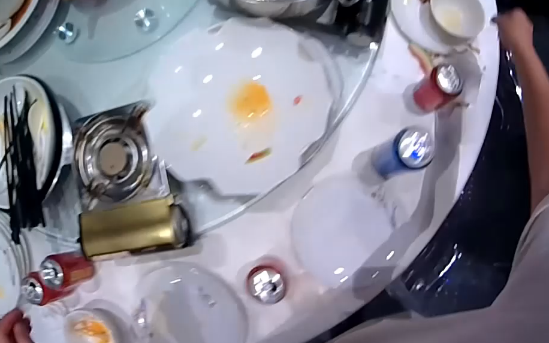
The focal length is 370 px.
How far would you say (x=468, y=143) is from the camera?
64.9 cm

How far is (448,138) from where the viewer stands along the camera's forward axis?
2.129 feet

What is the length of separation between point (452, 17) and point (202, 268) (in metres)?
0.69

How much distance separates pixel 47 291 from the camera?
21.51 inches

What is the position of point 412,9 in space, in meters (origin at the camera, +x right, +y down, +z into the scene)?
(0.286, -0.330, 0.668)

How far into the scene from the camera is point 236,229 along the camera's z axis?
65.3cm

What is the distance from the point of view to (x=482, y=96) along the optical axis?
0.65 m

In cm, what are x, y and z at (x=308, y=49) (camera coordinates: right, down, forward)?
(5.3, -18.8, 54.7)

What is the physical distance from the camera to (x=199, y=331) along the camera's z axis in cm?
62.2

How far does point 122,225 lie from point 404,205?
1.598 feet

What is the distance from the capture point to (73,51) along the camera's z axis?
2.315 ft

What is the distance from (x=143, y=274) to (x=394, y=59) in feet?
2.08

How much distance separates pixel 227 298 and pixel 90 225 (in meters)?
0.27

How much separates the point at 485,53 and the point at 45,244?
1034 millimetres

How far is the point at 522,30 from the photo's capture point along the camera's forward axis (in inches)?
17.28

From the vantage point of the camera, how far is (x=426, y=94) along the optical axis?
0.65 m

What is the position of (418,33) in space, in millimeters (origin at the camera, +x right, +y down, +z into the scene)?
(291, -275, 666)

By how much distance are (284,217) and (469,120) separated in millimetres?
405
